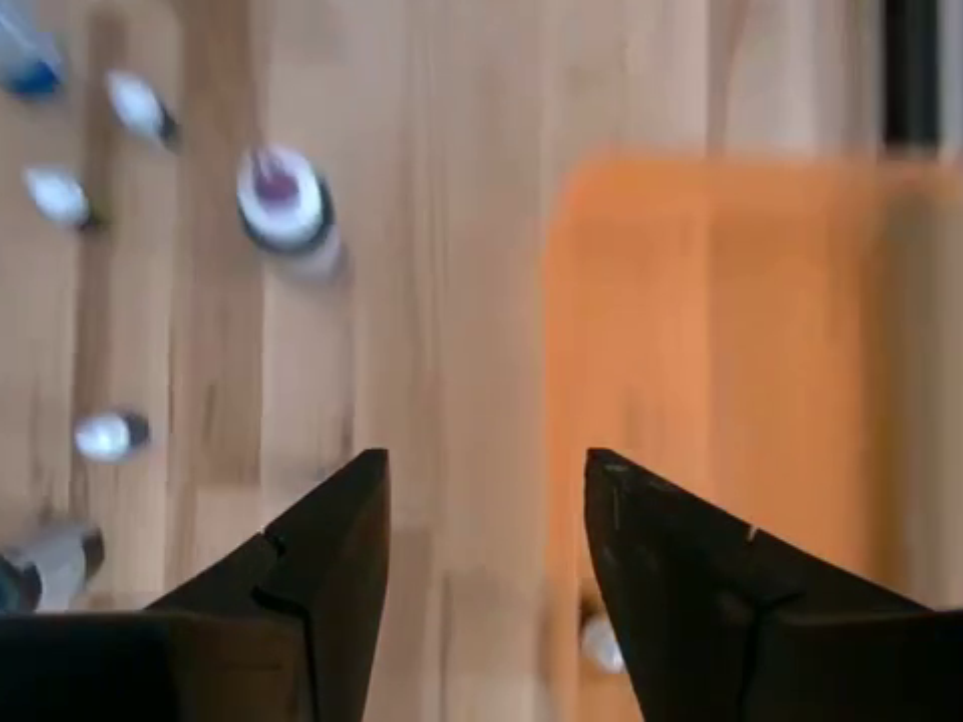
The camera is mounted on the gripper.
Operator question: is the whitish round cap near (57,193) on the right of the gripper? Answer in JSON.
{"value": false}

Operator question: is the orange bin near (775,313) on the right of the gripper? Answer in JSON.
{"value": true}

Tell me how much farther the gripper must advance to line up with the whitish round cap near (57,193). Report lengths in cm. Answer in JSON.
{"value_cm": 18.0}

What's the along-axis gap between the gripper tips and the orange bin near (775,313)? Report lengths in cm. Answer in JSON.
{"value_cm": 22.4}

